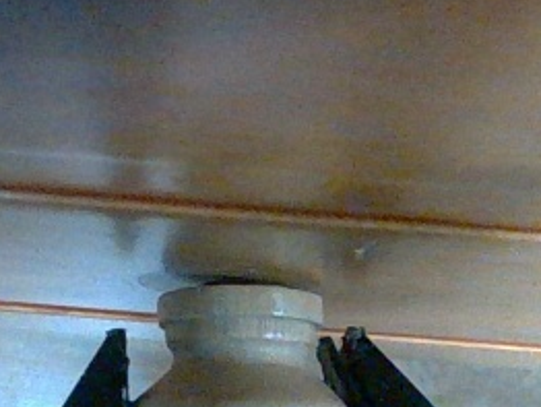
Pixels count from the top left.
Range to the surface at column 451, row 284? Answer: Roughly 9.9cm from the viewpoint.
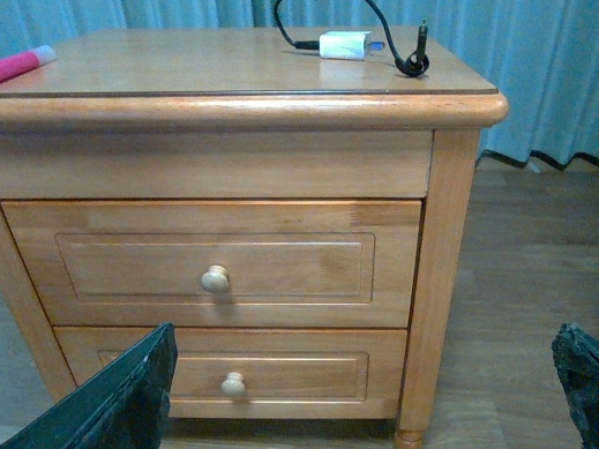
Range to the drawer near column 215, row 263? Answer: Roughly 44.3cm from the viewpoint.
